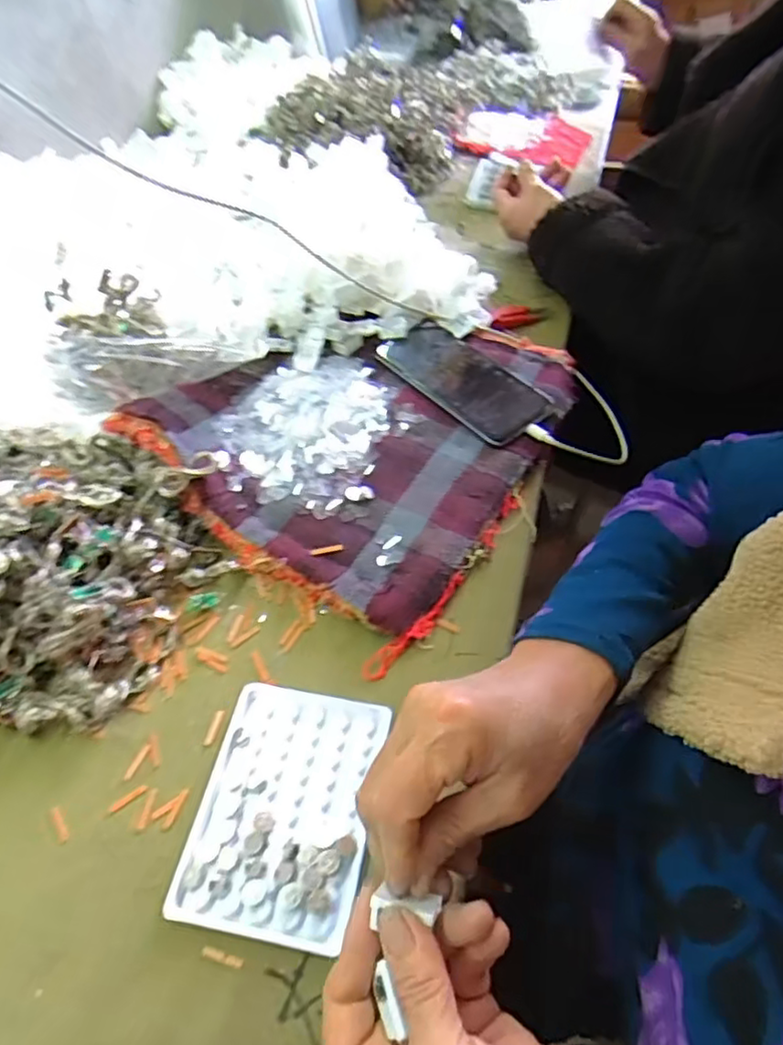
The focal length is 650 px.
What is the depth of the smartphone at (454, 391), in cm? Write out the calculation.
Edge pixels: (387, 340), (524, 432)
Real span across the view ≈ 14.7 cm
Span in the image = √((524 − 387)² + (432 − 340)²) = 165 px
Distance = focal length × real span / span in the image = 650 × 14.7 / 165 = 57.9 cm
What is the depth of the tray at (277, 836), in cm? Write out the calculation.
Edge pixels: (307, 692), (251, 938)
Real span across the view ≈ 14.2 cm
Span in the image = √((307 − 251)² + (938 − 692)²) = 252 px
Distance = focal length × real span / span in the image = 650 × 14.2 / 252 = 36.6 cm
